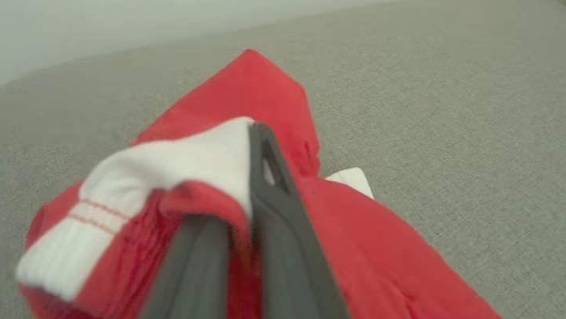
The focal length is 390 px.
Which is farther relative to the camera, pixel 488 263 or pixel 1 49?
pixel 1 49

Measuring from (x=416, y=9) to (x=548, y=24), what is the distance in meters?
0.199

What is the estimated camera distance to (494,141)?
379 mm

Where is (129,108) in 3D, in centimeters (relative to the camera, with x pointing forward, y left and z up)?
(33.0, 13.6, 4.5)

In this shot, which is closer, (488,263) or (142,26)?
(488,263)

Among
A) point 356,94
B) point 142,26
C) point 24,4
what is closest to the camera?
point 356,94

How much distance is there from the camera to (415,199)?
310mm

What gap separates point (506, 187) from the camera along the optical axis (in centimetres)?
33.8

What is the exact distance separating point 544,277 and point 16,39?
2.359 ft

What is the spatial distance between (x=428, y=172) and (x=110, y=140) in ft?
0.846

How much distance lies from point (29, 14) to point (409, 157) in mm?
588

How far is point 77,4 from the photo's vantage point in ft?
1.921

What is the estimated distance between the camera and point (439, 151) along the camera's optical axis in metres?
0.354

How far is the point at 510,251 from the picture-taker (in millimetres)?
293

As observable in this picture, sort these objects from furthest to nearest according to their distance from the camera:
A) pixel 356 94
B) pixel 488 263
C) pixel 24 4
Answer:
pixel 24 4 > pixel 356 94 > pixel 488 263

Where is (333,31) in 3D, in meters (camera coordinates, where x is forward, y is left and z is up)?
(0.469, -0.057, 0.151)

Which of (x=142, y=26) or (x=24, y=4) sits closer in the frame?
(x=24, y=4)

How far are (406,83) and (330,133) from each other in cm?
12.5

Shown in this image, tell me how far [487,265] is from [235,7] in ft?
2.041

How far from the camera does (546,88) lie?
1.537ft

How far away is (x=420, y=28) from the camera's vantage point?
0.506 metres

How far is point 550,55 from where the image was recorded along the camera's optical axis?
1.742ft

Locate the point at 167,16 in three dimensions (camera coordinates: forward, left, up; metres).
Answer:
(0.680, 0.207, 0.260)
